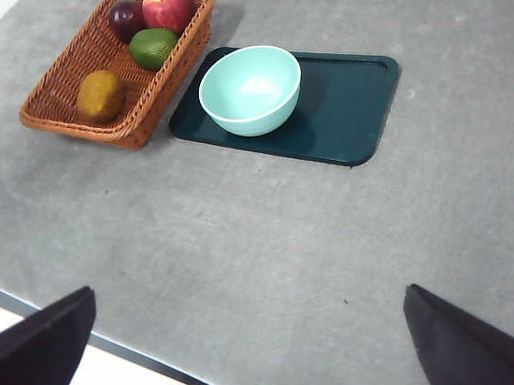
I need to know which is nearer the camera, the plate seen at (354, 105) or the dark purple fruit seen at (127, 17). Going with the plate.
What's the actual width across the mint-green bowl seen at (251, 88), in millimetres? Maybe 119 millimetres.
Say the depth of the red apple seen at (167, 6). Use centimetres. Roughly 58.0 centimetres.
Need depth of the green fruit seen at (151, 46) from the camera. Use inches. It's 22.4 inches away.
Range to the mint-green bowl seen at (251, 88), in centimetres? Maybe 53.1 centimetres.
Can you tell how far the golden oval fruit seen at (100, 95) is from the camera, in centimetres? That's 55.0 centimetres.
